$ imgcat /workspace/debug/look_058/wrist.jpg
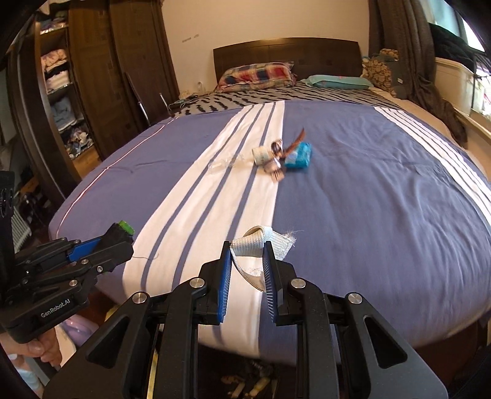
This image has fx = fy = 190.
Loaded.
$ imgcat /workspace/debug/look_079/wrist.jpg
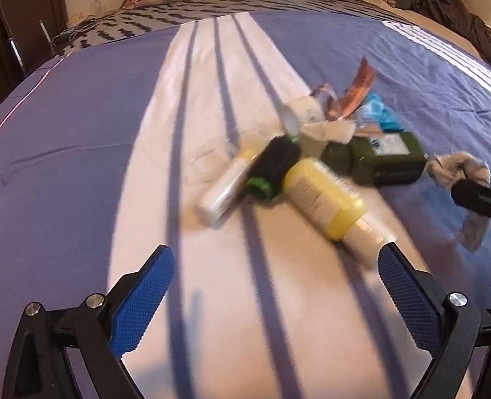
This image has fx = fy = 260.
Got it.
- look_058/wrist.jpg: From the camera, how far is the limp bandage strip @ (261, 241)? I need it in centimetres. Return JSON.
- {"answer_cm": 11.8}
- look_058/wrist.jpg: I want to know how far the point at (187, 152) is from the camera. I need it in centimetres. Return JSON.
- {"answer_cm": 49.5}
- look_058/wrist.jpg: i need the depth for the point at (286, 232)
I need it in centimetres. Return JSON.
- {"answer_cm": 22.1}
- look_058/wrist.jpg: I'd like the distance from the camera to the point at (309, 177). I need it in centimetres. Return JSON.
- {"answer_cm": 30.2}
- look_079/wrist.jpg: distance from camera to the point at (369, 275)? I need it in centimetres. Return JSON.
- {"answer_cm": 13.6}
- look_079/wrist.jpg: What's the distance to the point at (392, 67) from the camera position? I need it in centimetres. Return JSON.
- {"answer_cm": 34.4}
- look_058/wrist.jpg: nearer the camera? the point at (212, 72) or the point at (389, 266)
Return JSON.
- {"answer": "point at (389, 266)"}
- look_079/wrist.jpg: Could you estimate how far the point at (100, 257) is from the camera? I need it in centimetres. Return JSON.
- {"answer_cm": 16.1}
